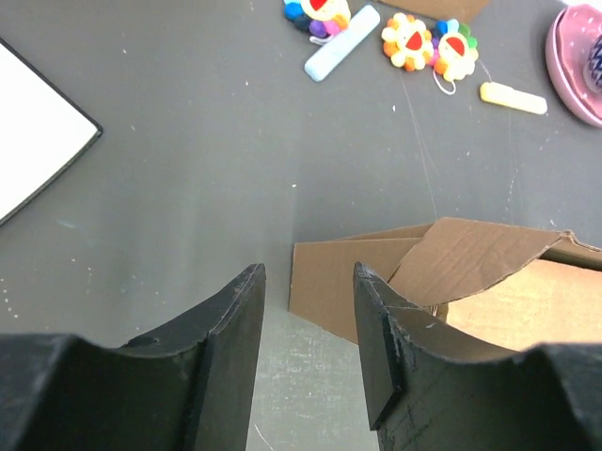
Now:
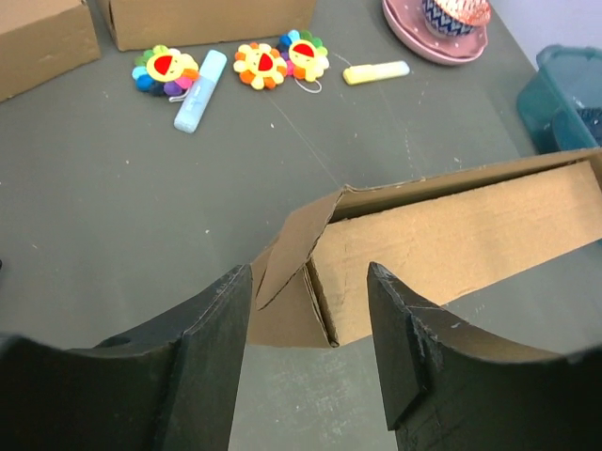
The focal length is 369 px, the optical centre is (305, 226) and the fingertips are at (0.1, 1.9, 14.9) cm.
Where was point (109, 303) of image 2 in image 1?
[180, 214]
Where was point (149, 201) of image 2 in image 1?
[252, 131]
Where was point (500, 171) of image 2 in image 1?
out of view
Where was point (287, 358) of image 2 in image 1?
[319, 342]
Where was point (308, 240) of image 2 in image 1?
[489, 267]
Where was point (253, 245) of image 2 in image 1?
[332, 221]
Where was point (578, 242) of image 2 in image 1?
out of view
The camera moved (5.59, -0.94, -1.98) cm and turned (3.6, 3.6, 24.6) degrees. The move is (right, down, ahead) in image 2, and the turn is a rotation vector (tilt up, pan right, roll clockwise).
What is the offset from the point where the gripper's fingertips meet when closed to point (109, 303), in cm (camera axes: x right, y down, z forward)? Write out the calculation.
Match in image 1: (180, 214)
Lens distortion: small
Corrected for the turn = (180, 214) rotated by (-3.6, -3.6, -24.6) degrees = (165, 296)
Parallax in x = 165 - 109 = 56 px
Pixels from centre = 165 - 305 = -140 px
Depth = (focal length · move right - pixels from centre · move ahead) / parallax = (369 · 5.59 - (-140) · (-1.98)) / 56 = (2062.71 - 277.2) / 56 = 1785.51 / 56 = 31.9 cm
Right of the camera ≈ -17.2 cm
Down from the camera ≈ 6.7 cm
Offset = (right, down, depth) - fingertips = (-17.2, 6.7, 31.9) - (0.1, 1.9, 14.9) = (-17.3, 4.8, 17.0) cm
Is that point where the fingertips would close? no
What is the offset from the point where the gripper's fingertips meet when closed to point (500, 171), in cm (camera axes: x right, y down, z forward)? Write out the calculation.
Match in image 1: out of view, so can't triangulate
Depth by eye ≈ 23.6 cm
Right of the camera = (x - centre x) · depth / focal length = (500 - 305) · 23.6 / 369 = 12.5 cm
Down from the camera = (y - centre y) · depth / focal length = (171 - 226) · 23.6 / 369 = -3.5 cm
Offset = (right, down, depth) - fingertips = (12.5, -3.5, 23.6) - (0.1, 1.9, 14.9) = (12.4, -5.4, 8.7) cm
Is that point where the fingertips would close? no
